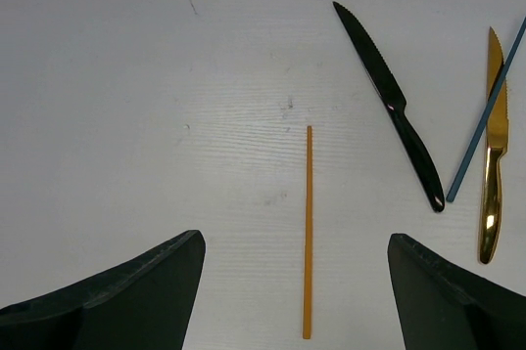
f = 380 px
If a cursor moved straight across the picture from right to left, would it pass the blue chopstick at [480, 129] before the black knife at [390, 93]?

yes

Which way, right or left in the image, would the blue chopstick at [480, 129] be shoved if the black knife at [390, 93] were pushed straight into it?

right

